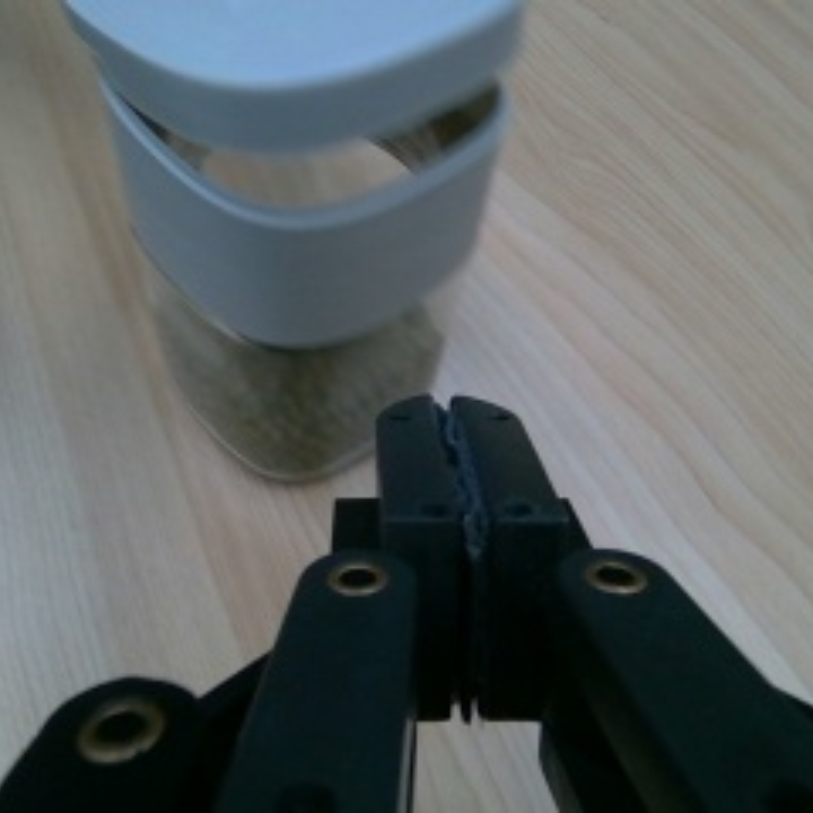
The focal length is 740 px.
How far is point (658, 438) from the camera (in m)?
0.241
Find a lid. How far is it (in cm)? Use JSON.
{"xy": [259, 76], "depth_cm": 12.0}
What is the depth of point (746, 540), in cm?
22.4
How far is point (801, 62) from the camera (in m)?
0.376
